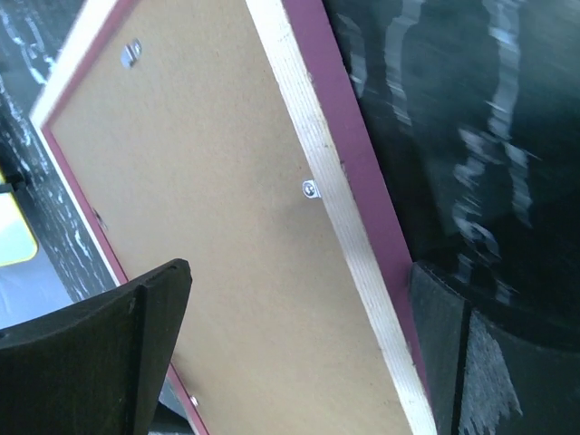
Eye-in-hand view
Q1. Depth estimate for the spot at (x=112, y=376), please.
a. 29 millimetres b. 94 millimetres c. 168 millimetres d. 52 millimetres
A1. b

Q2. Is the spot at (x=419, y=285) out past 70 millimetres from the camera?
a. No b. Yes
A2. b

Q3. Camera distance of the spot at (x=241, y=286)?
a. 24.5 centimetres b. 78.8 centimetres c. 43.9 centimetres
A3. a

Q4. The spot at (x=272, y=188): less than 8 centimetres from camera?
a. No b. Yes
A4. a

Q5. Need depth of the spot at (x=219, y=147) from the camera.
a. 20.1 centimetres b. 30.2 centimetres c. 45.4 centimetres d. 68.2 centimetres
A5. a

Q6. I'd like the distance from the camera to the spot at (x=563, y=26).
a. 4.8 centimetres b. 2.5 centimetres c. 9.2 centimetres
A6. c

